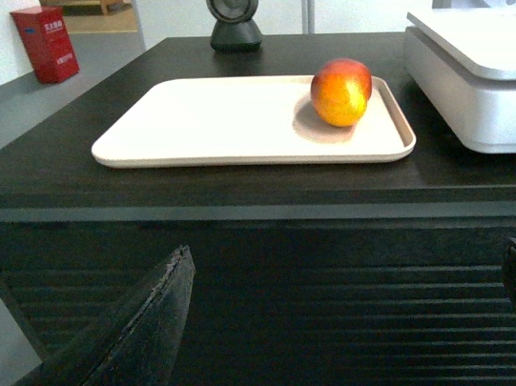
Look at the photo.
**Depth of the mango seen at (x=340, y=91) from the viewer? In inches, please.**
That's 14.8 inches.

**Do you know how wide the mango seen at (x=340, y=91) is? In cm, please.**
Close to 6.1 centimeters.

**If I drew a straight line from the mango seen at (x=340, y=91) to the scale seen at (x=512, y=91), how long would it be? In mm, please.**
They're about 150 millimeters apart.

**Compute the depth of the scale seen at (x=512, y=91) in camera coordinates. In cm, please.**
It's roughly 29.6 centimeters from the lens.

